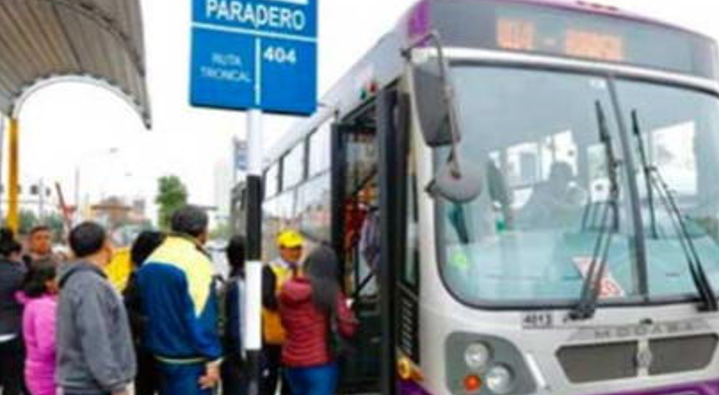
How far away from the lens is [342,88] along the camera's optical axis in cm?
590

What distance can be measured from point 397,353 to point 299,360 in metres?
0.79

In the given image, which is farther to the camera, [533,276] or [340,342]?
[340,342]

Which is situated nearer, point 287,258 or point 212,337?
point 212,337

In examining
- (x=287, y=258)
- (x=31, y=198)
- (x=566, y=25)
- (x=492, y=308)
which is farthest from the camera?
(x=31, y=198)

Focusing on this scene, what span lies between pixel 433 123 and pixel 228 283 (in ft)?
6.28

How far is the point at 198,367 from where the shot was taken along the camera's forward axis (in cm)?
392

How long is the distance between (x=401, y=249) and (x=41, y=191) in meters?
28.9

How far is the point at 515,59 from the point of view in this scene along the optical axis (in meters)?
4.16

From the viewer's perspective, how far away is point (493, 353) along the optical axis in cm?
358

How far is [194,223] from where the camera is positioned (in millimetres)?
4051

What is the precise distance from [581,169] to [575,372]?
49.2 inches

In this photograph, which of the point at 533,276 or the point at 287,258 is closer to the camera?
the point at 533,276

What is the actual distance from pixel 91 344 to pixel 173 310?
51cm

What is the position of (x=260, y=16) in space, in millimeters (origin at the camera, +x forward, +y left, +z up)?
(3577, 528, 963)

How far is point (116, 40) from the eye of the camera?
22.9ft

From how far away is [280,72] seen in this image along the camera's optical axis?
361 cm

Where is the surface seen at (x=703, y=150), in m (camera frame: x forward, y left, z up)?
(4.50, -2.36, 0.32)

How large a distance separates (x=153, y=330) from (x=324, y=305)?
1.15 m

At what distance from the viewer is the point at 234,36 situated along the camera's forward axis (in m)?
3.50

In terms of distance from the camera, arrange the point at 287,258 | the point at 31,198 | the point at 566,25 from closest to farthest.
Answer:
the point at 566,25 → the point at 287,258 → the point at 31,198

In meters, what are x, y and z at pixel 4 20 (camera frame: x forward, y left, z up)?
(6.60, 3.50, 1.74)

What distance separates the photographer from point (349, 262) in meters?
5.58
